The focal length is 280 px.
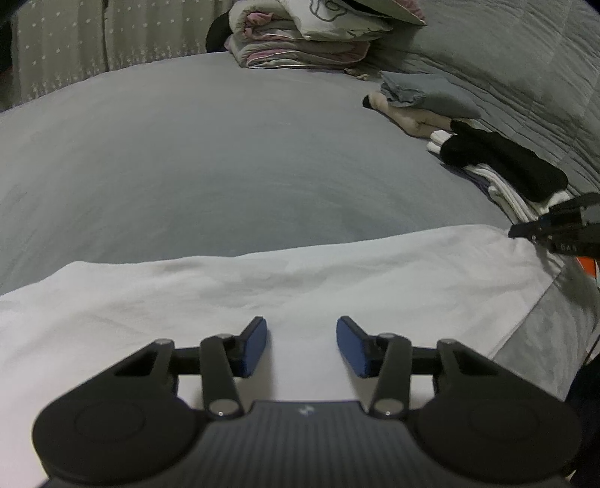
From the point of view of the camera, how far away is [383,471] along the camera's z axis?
3.9cm

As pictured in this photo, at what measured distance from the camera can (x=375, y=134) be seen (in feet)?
1.370

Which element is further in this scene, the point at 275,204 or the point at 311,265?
the point at 275,204

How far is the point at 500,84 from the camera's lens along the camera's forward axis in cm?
50.9

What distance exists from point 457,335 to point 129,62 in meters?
2.566

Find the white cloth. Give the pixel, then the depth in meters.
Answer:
(263,285), 0.183 meters

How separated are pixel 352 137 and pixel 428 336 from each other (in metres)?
0.320

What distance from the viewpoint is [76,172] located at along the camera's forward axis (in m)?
0.261

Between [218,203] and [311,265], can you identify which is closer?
[311,265]

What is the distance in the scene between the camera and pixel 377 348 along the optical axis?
0.341 feet

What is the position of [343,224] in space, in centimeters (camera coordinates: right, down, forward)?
(3.2, -2.8, 24.4)

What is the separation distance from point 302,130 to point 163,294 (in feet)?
1.043

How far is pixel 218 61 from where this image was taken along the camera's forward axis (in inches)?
34.09

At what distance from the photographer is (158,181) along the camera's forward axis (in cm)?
25.8

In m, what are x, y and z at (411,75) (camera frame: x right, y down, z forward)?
(0.227, -0.391, 0.476)

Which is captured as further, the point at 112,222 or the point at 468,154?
the point at 468,154

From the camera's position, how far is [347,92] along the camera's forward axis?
2.003ft

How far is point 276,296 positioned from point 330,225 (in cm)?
9.0
